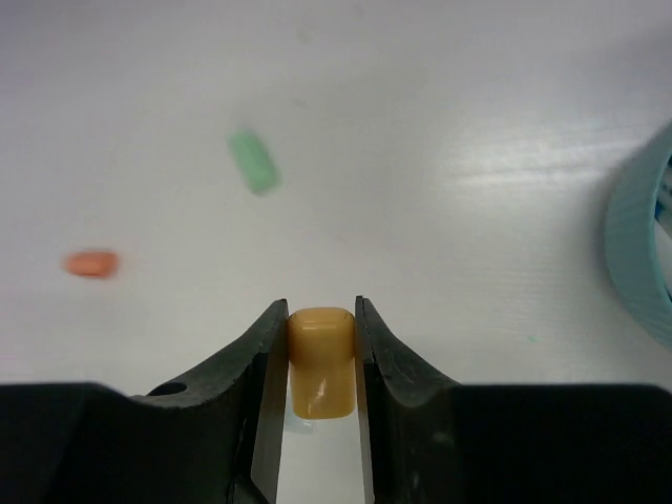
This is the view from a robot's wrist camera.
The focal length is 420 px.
Quick one: depth of the surface at (x=17, y=89)? Roughly is fine.
39 centimeters

Quick one: depth of the surface at (x=633, y=310)? Roughly is fine.
20 centimeters

Quick one: depth of the surface at (x=510, y=358)? Roughly is fine.
26 centimeters

Quick one: depth of the surface at (x=476, y=93)? Roughly is fine.
26 centimeters

Quick one: depth of the surface at (x=189, y=375)? Roughly is fine.
8 centimeters

Quick one: depth of the surface at (x=503, y=166)? Roughly is fine.
26 centimeters

How far into the scene is the surface at (x=168, y=63), counting from the camera? Roughly is fine.
34 centimeters

